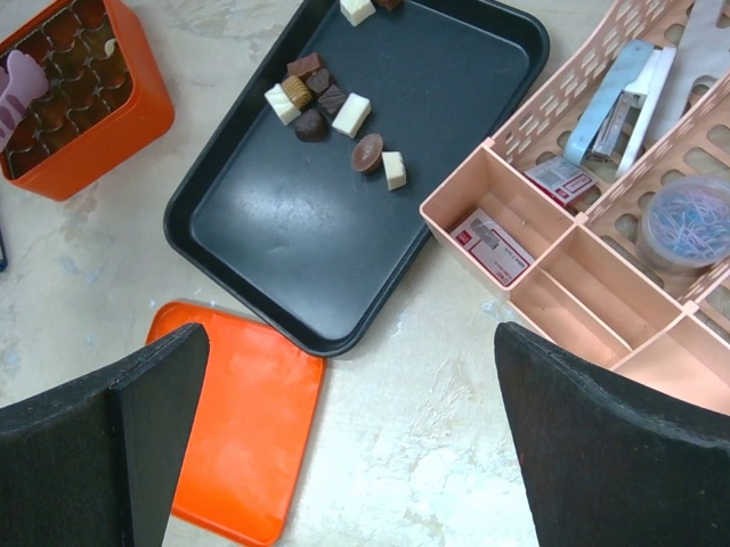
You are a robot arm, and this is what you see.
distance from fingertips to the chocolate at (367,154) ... 0.32 m
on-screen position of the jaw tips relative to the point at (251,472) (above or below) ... Above
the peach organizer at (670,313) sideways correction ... Right: 0.20 m
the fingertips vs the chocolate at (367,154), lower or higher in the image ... Lower
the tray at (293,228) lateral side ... Left
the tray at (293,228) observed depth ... 0.47 m
